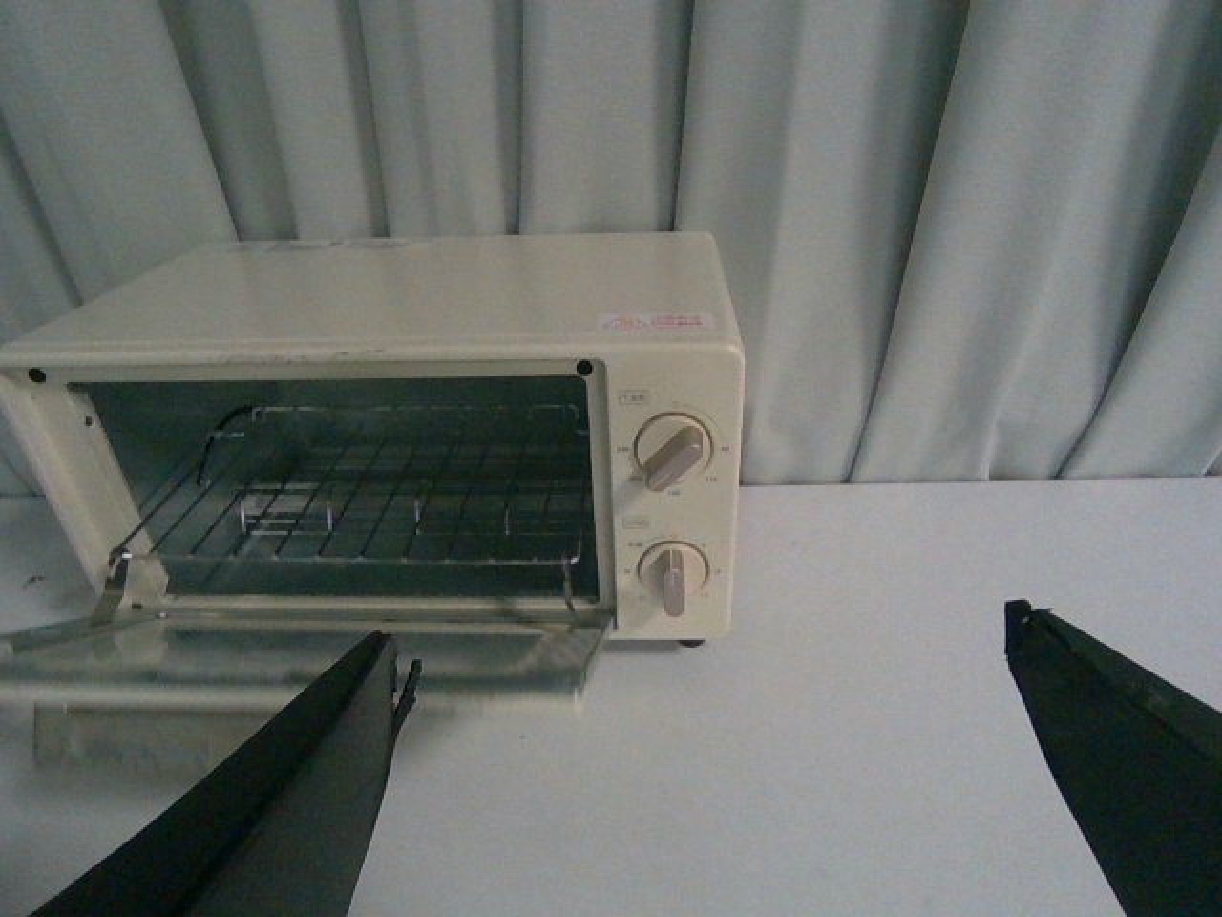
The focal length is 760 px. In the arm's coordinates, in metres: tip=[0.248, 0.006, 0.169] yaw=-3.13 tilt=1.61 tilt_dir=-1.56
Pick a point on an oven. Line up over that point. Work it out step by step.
Oven: at (461, 447)
Where the gripper would land: below the picture
Error right in the picture ≈ -0.116 m
Error up in the picture ≈ 0.385 m
Picture right, in the arm's axes = (cos(yaw), sin(yaw)) = (cos(-3.13), sin(-3.13)) = (-1.000, -0.012)
Picture up, in the arm's axes = (-sin(yaw), cos(yaw)) = (0.012, -1.000)
Move = error right · picture right + error up · picture up = -0.116 · (-1.000, -0.012) + 0.385 · (0.012, -1.000) = (0.121, -0.384) m
Target = tip + move = (0.248, 0.006) + (0.121, -0.384) = (0.369, -0.378) m
Distance to move = √(0.121² + (-0.384)²) = 0.403 m
Lined up before the move (within 0.02 m)? 0.403 ≥ 0.02, so no
